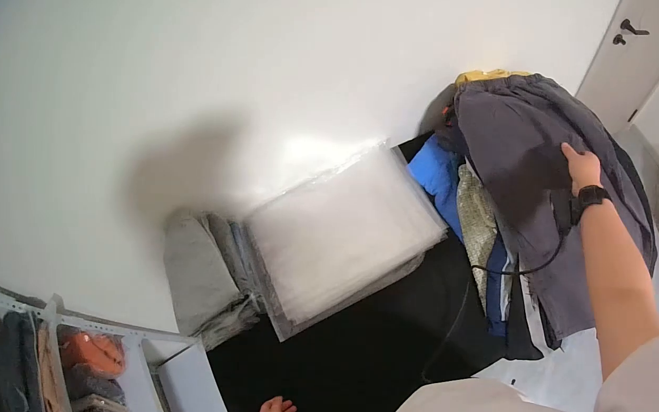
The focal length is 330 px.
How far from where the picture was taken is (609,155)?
1.450ft

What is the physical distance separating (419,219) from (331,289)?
0.859 ft

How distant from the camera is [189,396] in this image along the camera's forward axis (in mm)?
1187

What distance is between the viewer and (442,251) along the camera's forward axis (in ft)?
2.351

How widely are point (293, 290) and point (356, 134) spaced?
0.420 m

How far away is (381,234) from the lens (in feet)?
2.429

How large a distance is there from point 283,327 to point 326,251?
0.670 ft

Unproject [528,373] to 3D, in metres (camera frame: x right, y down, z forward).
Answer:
(0.852, 0.740, 1.089)

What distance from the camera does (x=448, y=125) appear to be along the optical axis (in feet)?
2.587

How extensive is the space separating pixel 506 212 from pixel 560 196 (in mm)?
153

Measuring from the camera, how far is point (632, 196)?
17.19 inches

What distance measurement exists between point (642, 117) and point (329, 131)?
2.039 m

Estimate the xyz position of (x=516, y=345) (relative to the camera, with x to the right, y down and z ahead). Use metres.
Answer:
(0.399, 0.303, 0.571)

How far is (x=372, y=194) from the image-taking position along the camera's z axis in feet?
2.627

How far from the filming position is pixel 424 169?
79.2cm

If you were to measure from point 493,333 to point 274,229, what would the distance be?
1.919ft

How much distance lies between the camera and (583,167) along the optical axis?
1.354 ft

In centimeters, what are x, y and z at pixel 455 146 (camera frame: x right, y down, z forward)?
(30.8, -15.6, 76.3)
